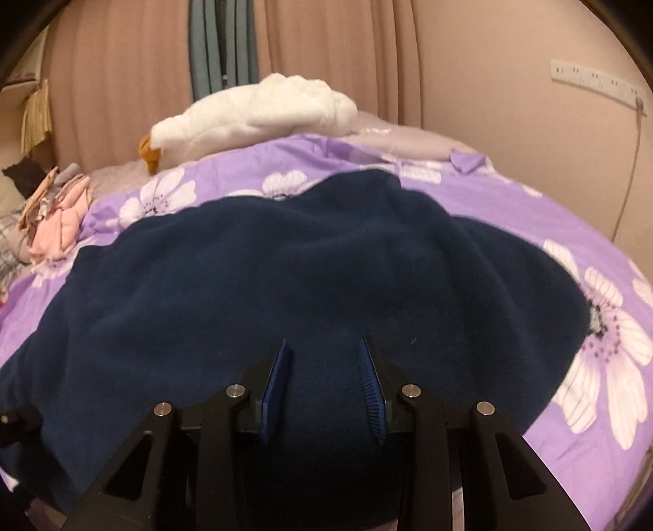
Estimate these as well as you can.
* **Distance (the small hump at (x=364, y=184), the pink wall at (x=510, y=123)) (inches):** 40.6
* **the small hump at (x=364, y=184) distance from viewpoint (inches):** 8.9
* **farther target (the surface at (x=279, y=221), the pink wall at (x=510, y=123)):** pink wall at (x=510, y=123)
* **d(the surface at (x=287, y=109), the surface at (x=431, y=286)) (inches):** 21.7
